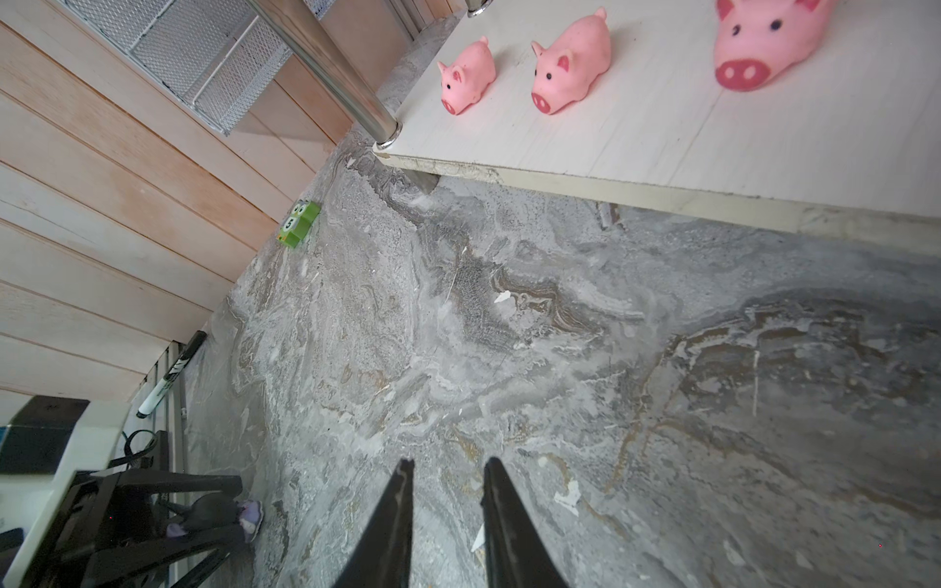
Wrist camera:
Prompt: How much further along its pointing direction must the tool tip go to reach the level of the figurine located at (573, 62)?
Response: approximately 0.140 meters

Prompt: how much sideways and how much vertical for the gripper to target the figurine located at (573, 62)
Response: right 0.062 meters and up 0.110 meters

